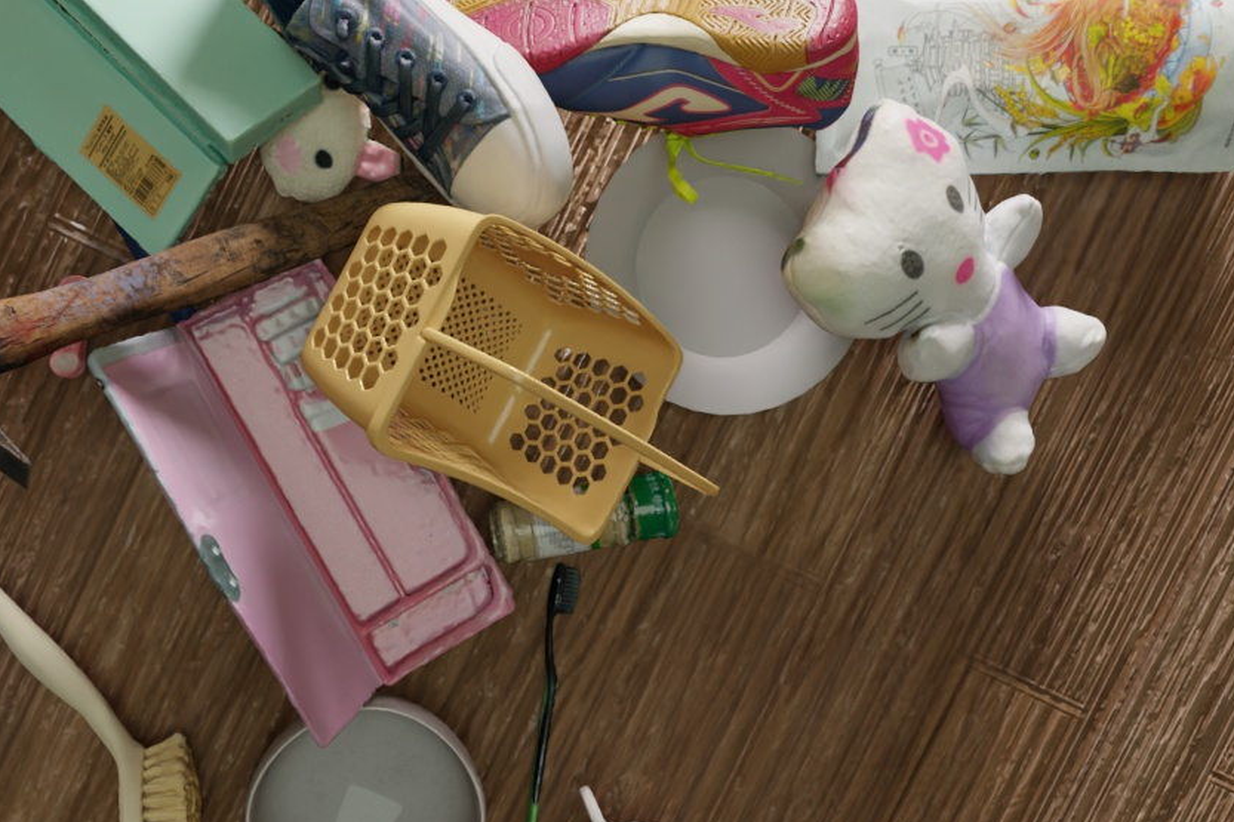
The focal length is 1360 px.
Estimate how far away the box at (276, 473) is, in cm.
74.2
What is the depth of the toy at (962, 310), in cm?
77.4
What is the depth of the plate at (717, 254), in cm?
80.2
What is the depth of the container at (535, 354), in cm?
69.3
